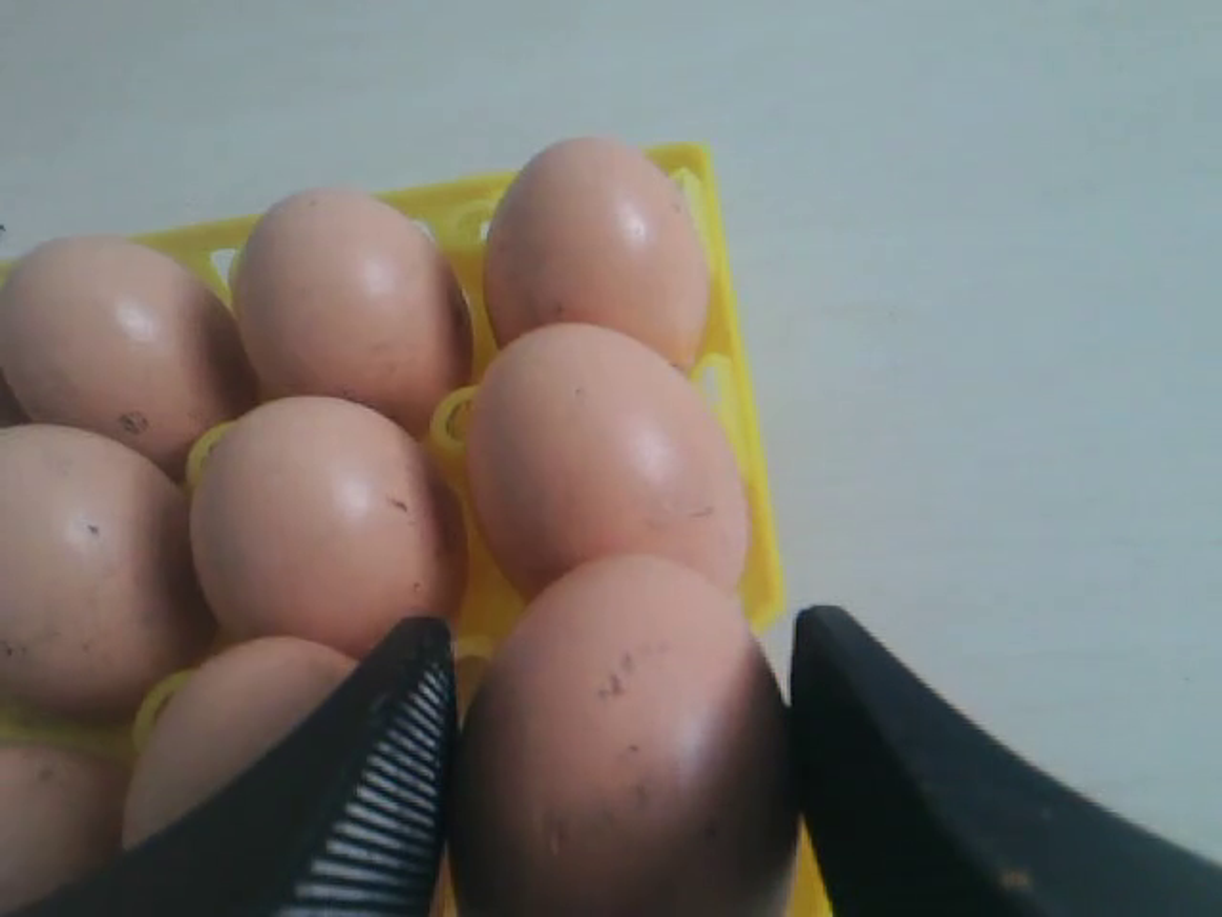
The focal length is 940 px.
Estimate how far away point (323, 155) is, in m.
0.28
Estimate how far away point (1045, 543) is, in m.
0.19
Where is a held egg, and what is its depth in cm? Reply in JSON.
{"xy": [621, 763], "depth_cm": 9.3}
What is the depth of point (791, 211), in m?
0.24
